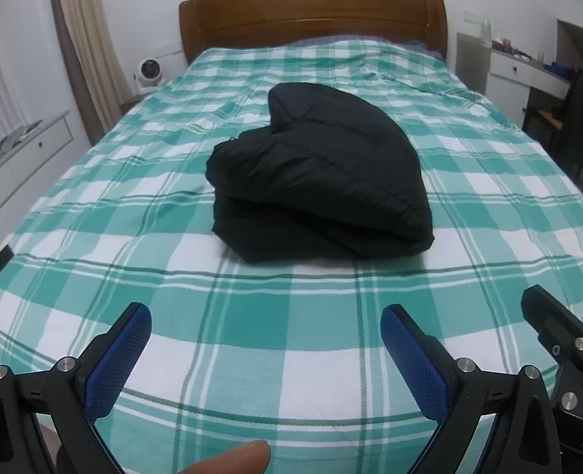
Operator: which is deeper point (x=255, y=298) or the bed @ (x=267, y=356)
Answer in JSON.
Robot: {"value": "point (x=255, y=298)"}
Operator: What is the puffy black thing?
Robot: It looks like a bunched-up piece of padded black clothing, perhaps a jacket or vest.
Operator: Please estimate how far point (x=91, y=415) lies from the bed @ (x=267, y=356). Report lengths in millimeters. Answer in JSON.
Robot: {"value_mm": 232}
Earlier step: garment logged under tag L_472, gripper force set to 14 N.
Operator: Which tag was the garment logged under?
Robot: The garment was logged under tag L_472.
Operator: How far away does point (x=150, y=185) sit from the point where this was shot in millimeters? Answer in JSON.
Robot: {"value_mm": 505}
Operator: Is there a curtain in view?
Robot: Yes, at the left.
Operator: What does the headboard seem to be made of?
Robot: Brown wood.
